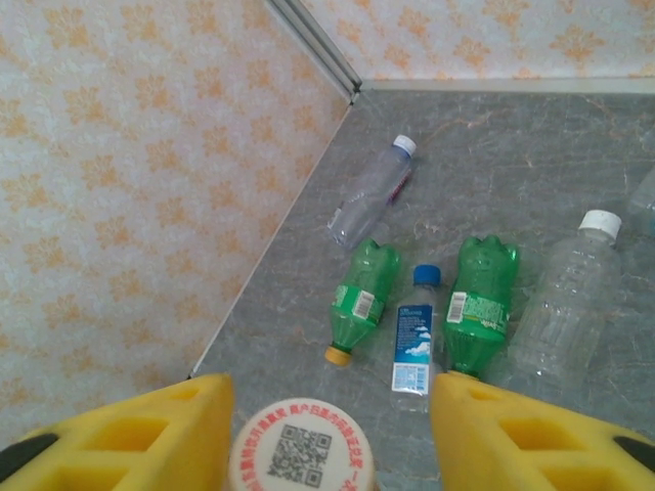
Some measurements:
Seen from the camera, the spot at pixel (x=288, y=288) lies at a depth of 64.6 cm.
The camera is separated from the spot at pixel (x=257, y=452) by 7.7 cm.
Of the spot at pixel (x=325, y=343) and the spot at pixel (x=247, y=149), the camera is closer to the spot at pixel (x=325, y=343).
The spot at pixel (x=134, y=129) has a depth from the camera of 59.8 cm.
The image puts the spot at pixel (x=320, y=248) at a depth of 64.2 cm.
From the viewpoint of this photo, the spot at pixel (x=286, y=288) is 64.9 cm away.
